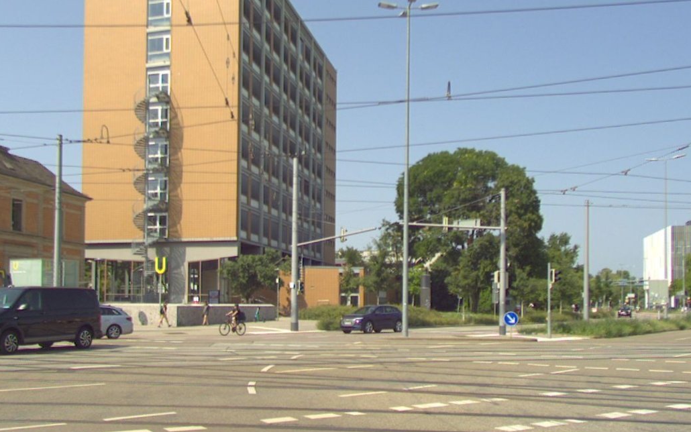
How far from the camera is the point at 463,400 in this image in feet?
35.9

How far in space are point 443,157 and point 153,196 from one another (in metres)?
34.6

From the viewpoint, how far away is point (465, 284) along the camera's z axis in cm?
5619

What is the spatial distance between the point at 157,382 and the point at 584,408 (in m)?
7.51

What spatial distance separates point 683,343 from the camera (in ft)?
100.0

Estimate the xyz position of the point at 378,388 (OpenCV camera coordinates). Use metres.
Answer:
(0.63, 3.15, 12.48)

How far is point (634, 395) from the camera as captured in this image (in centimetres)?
1198

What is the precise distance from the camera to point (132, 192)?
2708 inches

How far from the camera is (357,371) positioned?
15.2 meters

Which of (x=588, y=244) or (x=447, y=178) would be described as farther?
(x=447, y=178)

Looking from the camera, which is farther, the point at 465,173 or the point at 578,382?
the point at 465,173

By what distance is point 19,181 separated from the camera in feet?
166

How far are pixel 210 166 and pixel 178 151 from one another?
4.07m

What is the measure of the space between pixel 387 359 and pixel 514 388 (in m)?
6.90

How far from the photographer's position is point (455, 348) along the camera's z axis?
2410 centimetres

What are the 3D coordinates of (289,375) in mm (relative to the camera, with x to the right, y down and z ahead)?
(-1207, 3316, 14051)

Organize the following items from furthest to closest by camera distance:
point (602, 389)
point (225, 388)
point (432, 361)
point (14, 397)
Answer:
point (432, 361)
point (602, 389)
point (225, 388)
point (14, 397)

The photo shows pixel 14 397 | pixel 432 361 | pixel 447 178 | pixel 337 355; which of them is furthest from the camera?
pixel 447 178

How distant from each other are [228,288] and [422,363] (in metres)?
53.4

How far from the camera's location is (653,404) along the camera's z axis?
34.9 feet

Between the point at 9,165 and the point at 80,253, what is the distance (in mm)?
10617

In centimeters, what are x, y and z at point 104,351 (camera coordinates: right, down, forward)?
(-790, 429, 2114)
